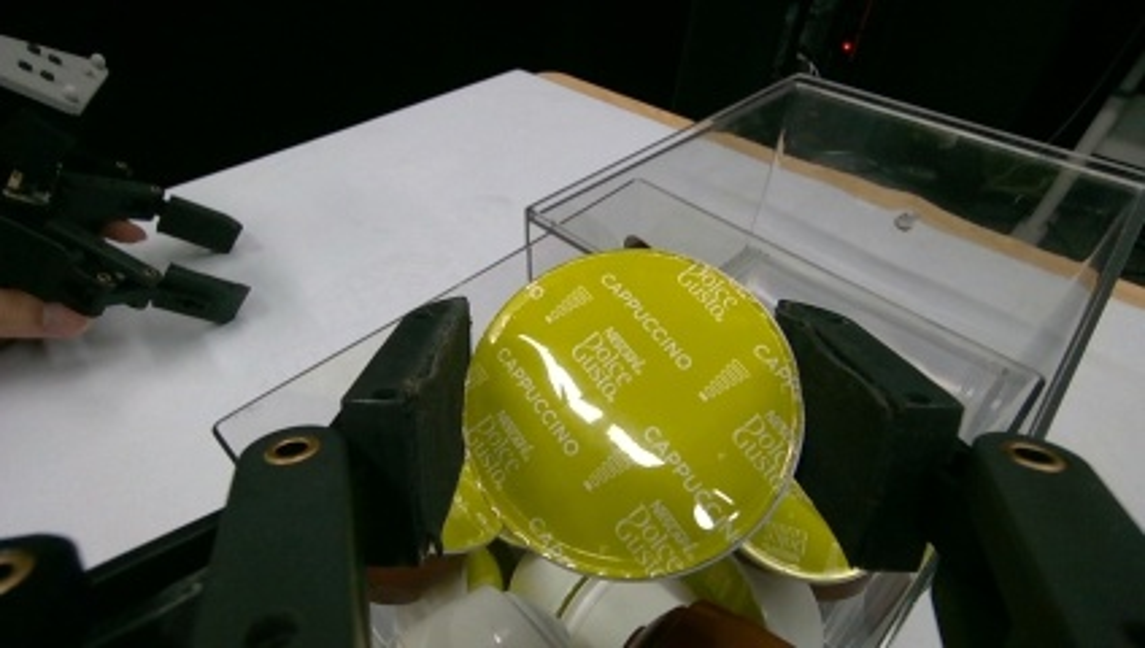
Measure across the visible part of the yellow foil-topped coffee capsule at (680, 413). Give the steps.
Actual size ≈ 4.9 cm
Opposite edges: (465, 413), (800, 413)
Size in pixels = 800 - 465 = 335 px
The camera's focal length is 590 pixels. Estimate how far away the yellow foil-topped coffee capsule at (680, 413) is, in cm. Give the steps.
Depth = focal length · actual size / size in pixels = 590 · 4.9 / 335 = 8.6 cm
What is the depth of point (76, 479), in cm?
24.8
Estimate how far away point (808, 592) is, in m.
0.169
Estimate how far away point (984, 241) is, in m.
0.270
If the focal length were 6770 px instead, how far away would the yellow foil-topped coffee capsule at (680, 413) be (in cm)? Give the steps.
Depth = focal length · actual size / size in pixels = 6770 · 4.9 / 335 = 99.0 cm
